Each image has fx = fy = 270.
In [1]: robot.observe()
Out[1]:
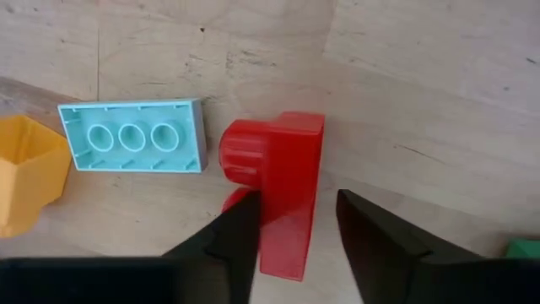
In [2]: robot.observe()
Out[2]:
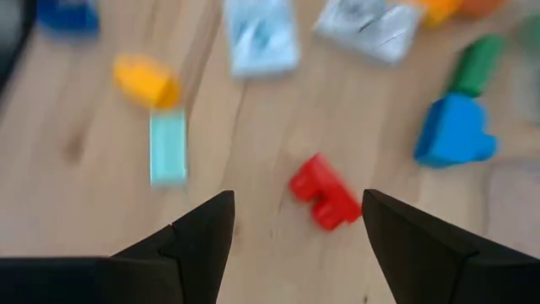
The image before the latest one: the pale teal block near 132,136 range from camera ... 11.9 centimetres
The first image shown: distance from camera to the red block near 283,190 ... 9.4 centimetres
